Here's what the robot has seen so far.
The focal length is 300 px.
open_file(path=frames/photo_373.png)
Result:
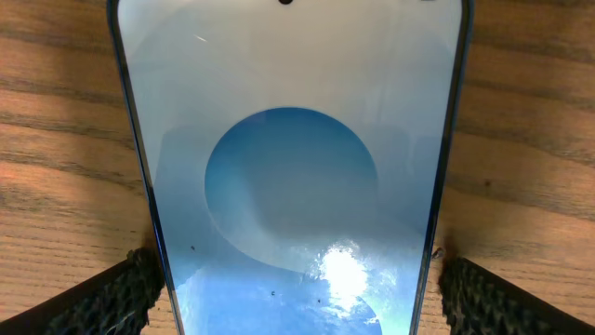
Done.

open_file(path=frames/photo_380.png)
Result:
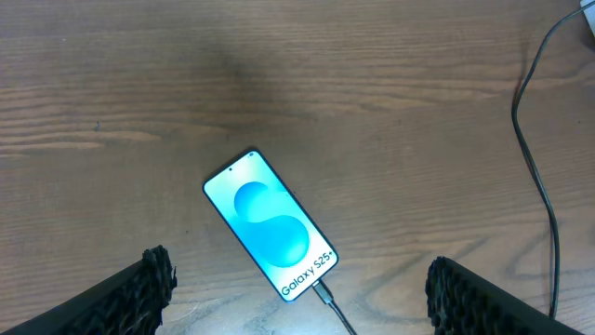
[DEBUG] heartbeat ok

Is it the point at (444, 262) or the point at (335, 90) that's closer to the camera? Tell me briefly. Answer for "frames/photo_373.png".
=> the point at (335, 90)
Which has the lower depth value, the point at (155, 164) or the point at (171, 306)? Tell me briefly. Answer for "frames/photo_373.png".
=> The point at (155, 164), it seems.
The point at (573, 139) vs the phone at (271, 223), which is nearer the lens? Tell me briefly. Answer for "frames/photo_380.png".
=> Looks like the phone at (271, 223).
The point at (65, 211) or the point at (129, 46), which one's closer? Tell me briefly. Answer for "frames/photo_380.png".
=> The point at (65, 211) sits closer.
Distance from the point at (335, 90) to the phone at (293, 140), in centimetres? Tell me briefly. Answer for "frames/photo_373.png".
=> approx 1.5 cm
